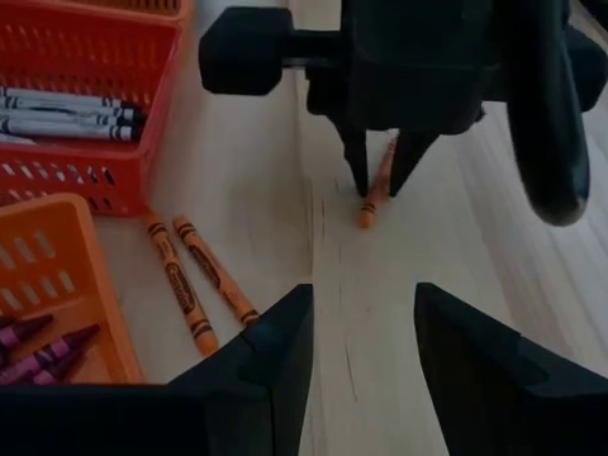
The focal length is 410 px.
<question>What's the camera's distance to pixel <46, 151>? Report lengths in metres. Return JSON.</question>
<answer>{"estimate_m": 0.179}</answer>
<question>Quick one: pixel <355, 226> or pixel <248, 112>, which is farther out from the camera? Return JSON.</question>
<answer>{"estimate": "pixel <248, 112>"}</answer>
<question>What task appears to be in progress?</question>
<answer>The crayons appear to be being sorted into baskets by colour.</answer>
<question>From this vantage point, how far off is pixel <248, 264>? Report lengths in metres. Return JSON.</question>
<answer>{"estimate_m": 0.220}</answer>
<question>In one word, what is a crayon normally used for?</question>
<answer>Colouring</answer>
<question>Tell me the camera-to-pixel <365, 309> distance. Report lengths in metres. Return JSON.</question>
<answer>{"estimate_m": 0.213}</answer>
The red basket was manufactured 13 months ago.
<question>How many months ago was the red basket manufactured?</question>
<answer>13 months ago</answer>
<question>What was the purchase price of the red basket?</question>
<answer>The photo cannot show what the red basket cost.</answer>
